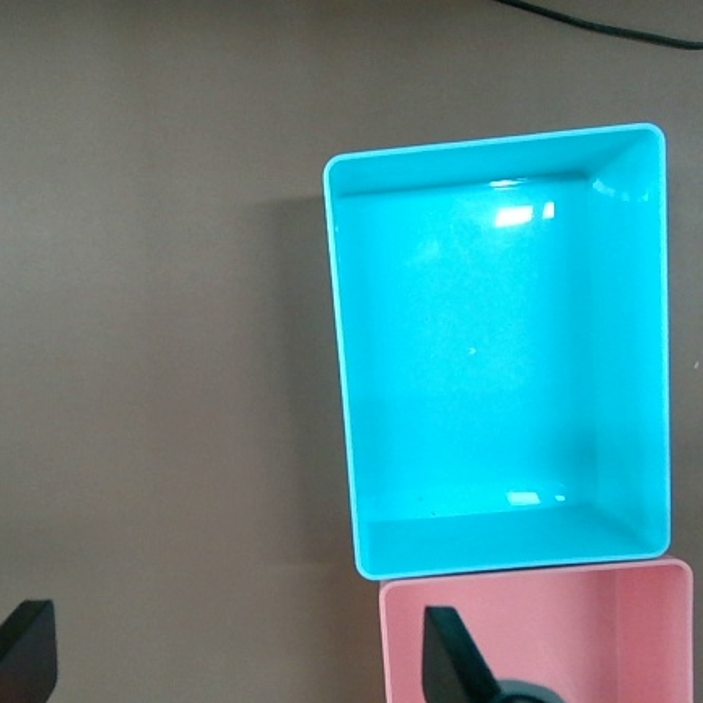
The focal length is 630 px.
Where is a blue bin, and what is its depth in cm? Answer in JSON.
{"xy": [499, 266], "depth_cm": 54.1}
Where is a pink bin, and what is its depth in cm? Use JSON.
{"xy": [600, 632], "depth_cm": 58.2}
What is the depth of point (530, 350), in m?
0.550
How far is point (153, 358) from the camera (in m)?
0.565
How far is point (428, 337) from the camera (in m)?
0.552
